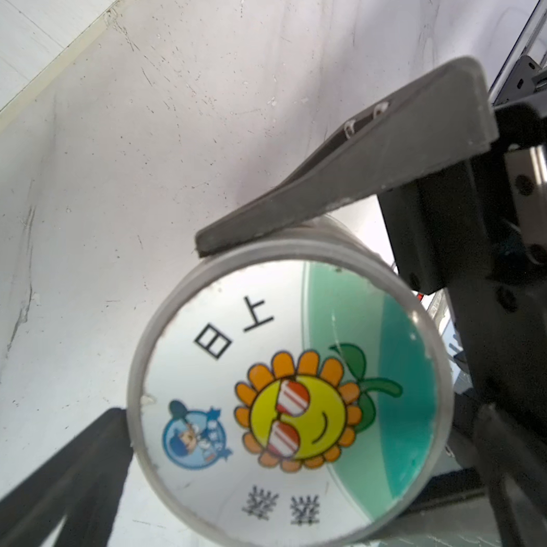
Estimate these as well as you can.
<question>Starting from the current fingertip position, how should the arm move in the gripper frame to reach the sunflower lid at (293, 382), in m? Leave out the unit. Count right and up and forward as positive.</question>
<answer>(-0.004, 0.015, 0.001)</answer>
